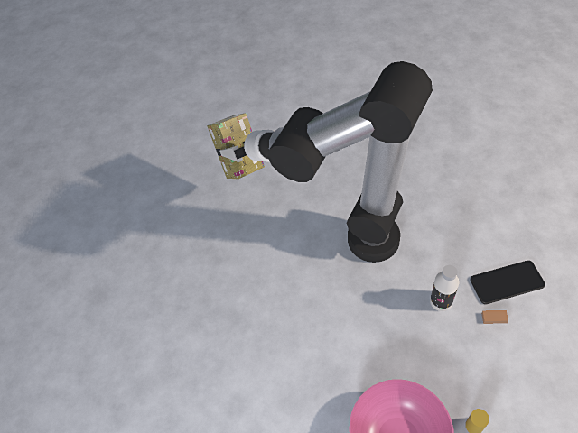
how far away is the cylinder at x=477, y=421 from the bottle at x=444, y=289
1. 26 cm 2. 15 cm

1.

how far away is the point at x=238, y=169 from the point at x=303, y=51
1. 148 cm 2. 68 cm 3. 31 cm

2.

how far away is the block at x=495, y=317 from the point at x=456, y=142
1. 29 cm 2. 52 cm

2.

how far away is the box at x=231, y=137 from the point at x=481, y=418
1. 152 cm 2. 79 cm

2.

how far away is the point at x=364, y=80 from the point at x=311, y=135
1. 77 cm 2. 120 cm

1.

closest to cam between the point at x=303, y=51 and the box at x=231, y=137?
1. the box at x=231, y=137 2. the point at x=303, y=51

1.

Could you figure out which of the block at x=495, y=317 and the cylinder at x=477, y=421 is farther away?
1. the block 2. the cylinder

1.

